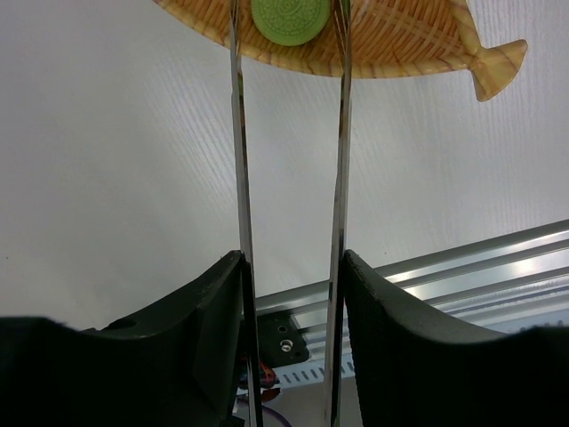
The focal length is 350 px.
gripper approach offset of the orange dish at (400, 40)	0.12 m
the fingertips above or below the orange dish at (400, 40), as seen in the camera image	below
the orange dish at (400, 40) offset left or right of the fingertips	0.06 m right
